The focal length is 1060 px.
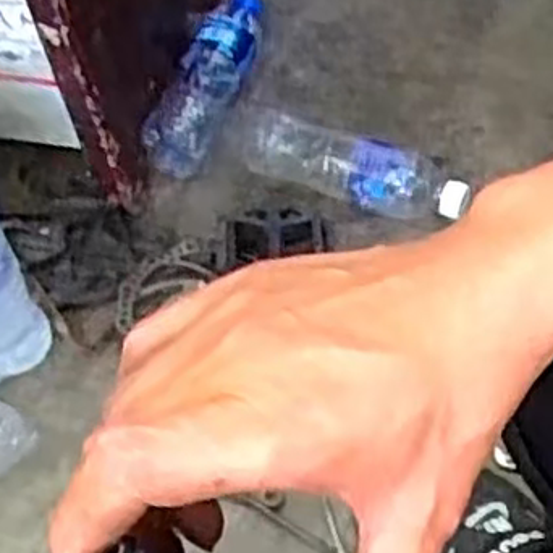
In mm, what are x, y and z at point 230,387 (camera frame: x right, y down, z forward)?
(-12, 29, 282)

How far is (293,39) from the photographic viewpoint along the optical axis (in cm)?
113.1

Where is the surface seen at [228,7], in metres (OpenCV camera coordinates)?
(-0.048, -0.277, 1.106)

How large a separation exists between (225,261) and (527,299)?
0.673 m

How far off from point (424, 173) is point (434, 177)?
1.0cm

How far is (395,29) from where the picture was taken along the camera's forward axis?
1.115 m

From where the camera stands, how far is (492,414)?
0.972 ft

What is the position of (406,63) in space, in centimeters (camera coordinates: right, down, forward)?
(13.5, -22.0, 109.0)

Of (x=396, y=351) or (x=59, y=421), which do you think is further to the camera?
(x=59, y=421)

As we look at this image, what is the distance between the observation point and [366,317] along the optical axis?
295 millimetres

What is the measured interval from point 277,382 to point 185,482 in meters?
0.035

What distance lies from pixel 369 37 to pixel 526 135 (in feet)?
0.683

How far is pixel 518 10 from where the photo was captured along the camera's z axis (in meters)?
1.093

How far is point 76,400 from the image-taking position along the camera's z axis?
2.928 ft

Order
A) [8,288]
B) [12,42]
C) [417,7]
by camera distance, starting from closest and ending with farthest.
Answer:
[8,288] → [12,42] → [417,7]

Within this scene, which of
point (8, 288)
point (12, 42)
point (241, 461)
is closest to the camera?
point (241, 461)

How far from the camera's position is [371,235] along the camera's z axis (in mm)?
951

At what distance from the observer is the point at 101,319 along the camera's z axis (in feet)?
3.003

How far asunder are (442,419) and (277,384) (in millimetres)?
49

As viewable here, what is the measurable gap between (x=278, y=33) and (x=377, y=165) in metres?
0.248

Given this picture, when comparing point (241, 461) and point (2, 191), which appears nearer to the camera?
point (241, 461)

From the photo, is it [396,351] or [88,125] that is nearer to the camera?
[396,351]

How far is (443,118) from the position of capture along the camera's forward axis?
1.021 meters
